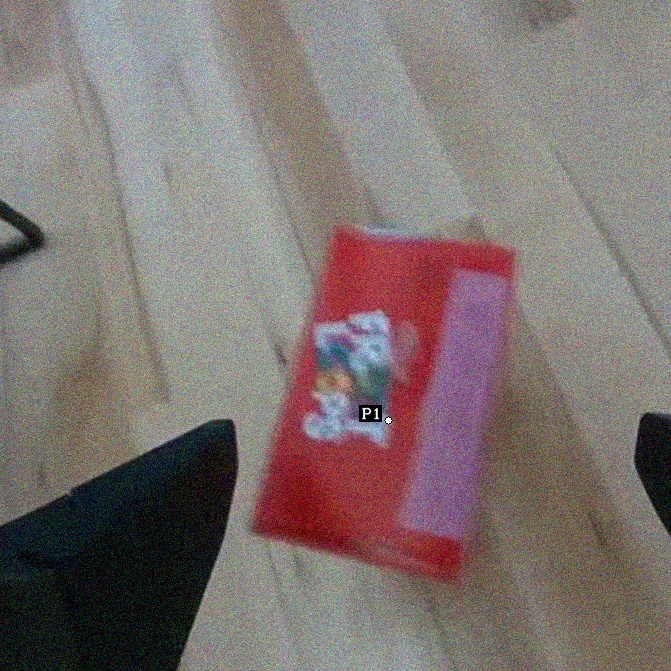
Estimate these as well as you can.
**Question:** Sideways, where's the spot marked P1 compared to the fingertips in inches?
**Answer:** left: 0.3

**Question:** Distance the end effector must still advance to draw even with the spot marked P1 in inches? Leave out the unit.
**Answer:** 0.6

